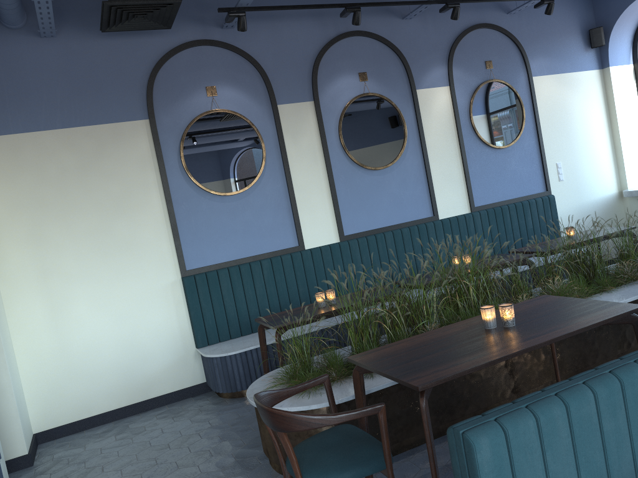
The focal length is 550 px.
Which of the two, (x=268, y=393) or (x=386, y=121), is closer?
(x=268, y=393)

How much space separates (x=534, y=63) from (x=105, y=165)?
212 inches

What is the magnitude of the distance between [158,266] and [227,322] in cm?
85

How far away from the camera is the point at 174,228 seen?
17.3 feet

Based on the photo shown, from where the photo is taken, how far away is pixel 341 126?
5.99m

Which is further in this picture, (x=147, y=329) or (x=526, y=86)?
(x=526, y=86)

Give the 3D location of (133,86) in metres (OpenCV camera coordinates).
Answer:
(-1.73, -1.42, 5.16)

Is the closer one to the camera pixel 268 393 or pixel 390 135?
pixel 268 393

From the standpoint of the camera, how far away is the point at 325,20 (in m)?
5.94

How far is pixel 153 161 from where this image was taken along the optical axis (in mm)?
5222

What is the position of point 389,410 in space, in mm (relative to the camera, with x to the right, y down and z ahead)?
(424, 1039, 3344)

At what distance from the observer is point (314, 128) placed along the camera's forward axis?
19.3 ft

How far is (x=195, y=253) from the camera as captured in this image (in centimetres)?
536

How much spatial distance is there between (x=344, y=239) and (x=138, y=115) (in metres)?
2.42

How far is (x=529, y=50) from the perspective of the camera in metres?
7.07

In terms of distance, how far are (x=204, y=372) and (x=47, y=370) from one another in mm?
1381

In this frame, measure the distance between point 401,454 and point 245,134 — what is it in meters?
3.46

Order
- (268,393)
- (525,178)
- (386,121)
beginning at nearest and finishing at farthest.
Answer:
(268,393) → (386,121) → (525,178)

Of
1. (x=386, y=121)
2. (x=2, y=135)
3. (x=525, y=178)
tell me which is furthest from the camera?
(x=525, y=178)

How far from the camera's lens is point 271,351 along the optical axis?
5.06 m

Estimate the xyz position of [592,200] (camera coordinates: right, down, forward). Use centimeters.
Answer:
(370, -53, 746)

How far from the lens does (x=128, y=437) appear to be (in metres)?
4.56

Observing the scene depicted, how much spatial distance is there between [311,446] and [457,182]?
4637mm
